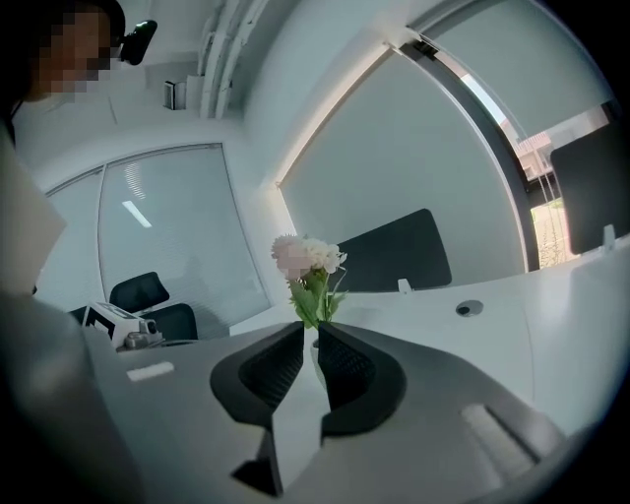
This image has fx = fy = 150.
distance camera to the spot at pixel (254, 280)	1041 millimetres.
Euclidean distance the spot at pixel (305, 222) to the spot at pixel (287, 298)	596 millimetres.
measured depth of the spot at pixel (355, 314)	482 millimetres.
